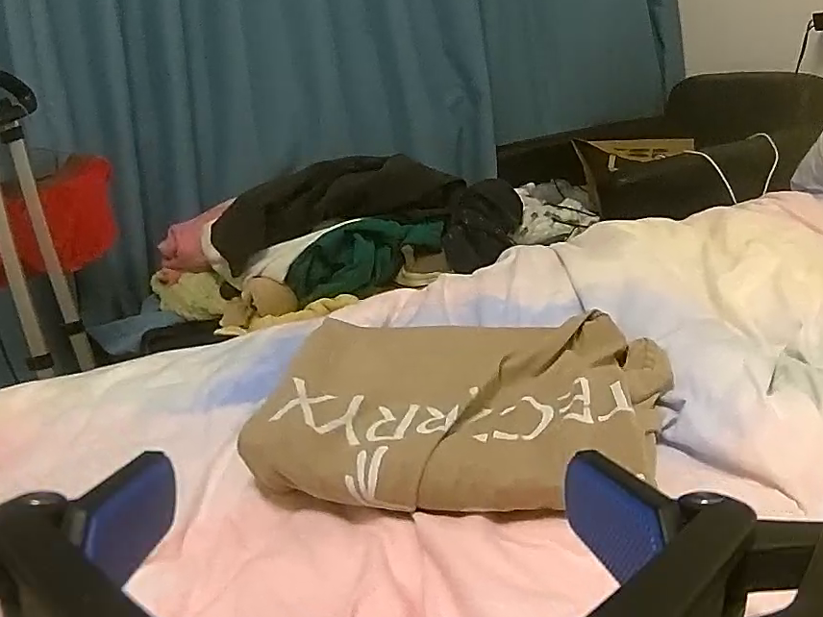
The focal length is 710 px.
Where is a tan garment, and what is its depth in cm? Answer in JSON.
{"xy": [453, 417], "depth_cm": 41.4}
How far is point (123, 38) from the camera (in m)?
1.537
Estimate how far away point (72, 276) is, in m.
1.418
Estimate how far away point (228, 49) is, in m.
1.589
